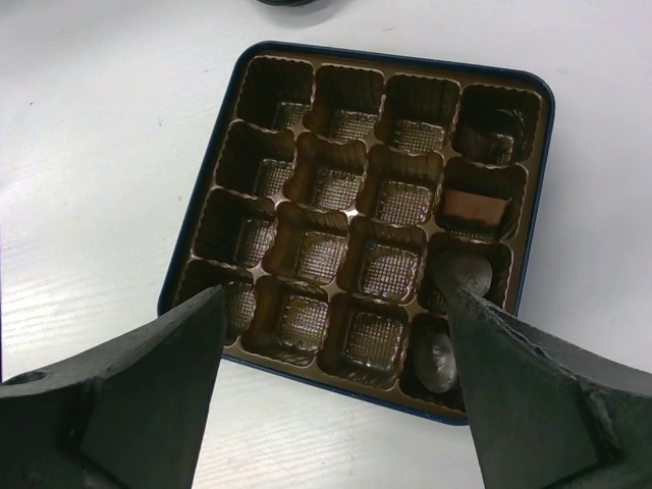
Quick one: the spot at pixel (526, 330) nearer the lens than the spot at pixel (379, 376)? Return JSON.
=> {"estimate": true}
How far from the camera would you say the spot at pixel (377, 165) is in cm? Return JSON.
=> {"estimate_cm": 26.2}
What depth would a depth sensor at the camera report for the spot at pixel (127, 294) in cm? Return JSON.
=> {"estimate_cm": 31.1}
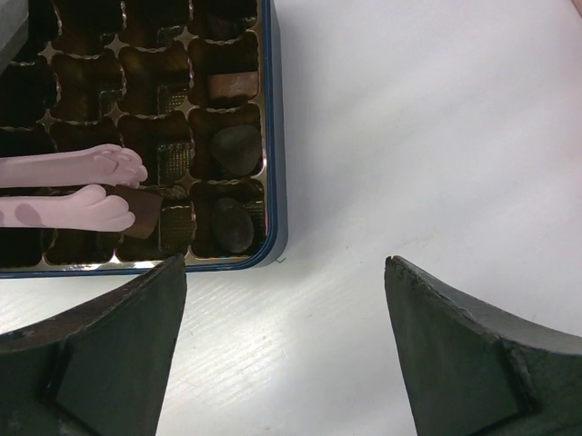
Quick one: the spot at pixel (5, 289) nearer the lens than the spot at pixel (199, 133)? Return JSON.
=> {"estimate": false}
How far from the camera would you say the spot at pixel (194, 221) is in cm? Return JSON.
=> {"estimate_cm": 22.2}
What depth would a depth sensor at the camera report for the spot at pixel (41, 379) in cm? Return JSON.
=> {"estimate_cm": 6.2}
